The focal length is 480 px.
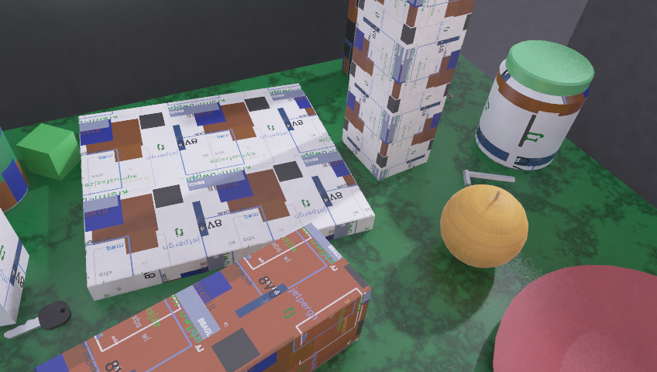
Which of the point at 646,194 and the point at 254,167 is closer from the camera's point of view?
the point at 254,167

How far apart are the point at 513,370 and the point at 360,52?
29.4cm

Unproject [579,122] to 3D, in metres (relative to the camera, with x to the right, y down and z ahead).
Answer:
(0.486, -0.122, 0.937)

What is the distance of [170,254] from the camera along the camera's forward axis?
390 millimetres

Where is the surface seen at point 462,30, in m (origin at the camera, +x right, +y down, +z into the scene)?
(0.114, -0.132, 0.412)

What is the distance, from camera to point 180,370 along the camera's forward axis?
27.5 centimetres

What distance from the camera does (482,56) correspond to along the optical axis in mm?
2062

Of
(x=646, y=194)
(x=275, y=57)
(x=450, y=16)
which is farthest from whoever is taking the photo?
(x=646, y=194)

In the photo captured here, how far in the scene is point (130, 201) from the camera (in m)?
0.426

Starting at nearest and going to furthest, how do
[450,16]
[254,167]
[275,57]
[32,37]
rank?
[450,16] → [254,167] → [32,37] → [275,57]

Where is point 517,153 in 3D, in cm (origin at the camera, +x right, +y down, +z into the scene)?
(19.6, -3.4, 50.4)

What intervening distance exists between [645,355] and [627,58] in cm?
61.8

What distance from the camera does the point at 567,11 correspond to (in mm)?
2449

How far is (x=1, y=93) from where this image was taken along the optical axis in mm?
605

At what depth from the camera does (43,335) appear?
0.356m

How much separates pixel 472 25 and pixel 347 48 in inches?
73.15

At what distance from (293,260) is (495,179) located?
0.887ft

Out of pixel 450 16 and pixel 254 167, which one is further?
pixel 254 167

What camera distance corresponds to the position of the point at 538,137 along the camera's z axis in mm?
486

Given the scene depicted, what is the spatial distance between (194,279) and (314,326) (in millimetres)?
142

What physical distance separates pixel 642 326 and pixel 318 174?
30.3cm

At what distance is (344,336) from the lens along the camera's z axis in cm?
34.8
